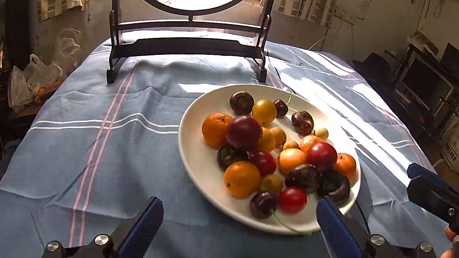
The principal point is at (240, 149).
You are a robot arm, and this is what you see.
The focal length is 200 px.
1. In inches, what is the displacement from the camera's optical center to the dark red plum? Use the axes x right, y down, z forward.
[0.2, -0.5, 8.3]
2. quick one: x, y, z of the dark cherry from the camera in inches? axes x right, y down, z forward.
[2.7, -2.4, 12.5]
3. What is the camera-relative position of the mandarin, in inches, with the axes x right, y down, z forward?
[-1.1, -0.7, 9.4]
